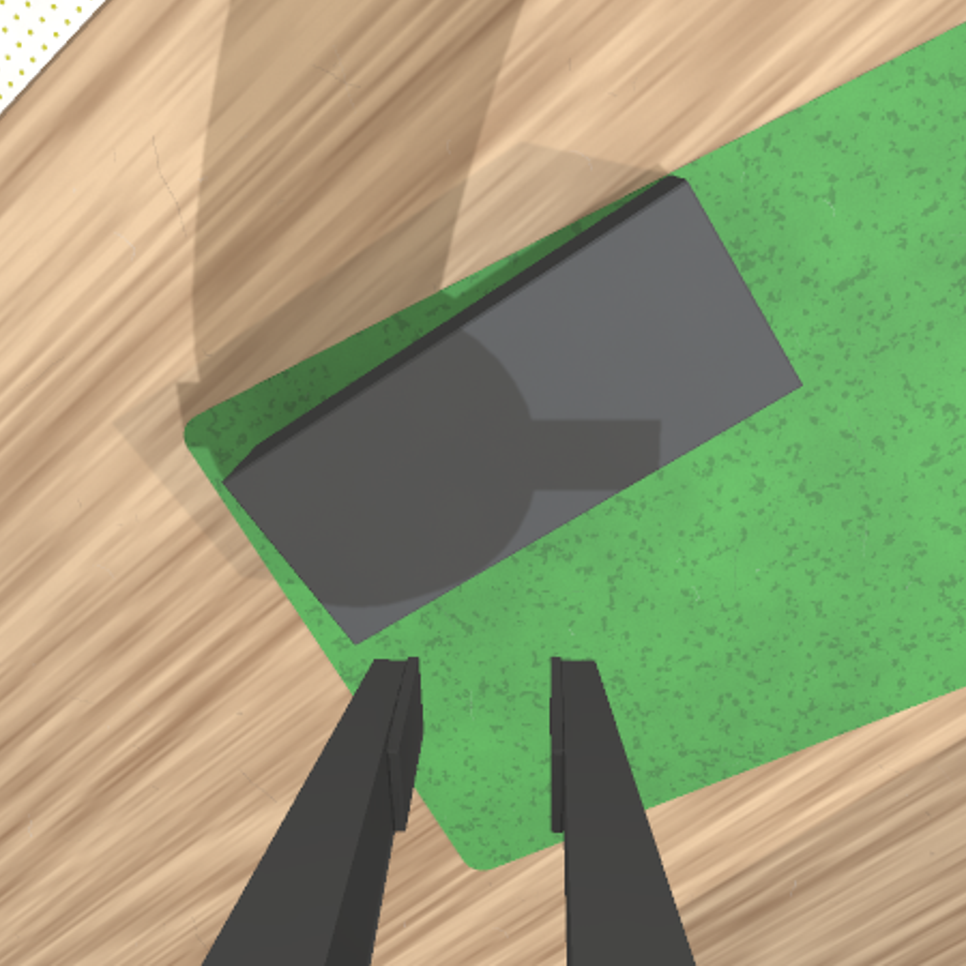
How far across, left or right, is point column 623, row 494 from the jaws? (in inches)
right: 1.4 in
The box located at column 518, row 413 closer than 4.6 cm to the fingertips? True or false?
false
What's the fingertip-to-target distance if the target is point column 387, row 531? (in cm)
12.0 cm
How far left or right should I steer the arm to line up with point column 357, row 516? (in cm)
left: 4.5 cm
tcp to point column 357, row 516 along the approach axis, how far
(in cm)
11.1 cm
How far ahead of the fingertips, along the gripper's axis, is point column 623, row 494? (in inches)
5.7 in
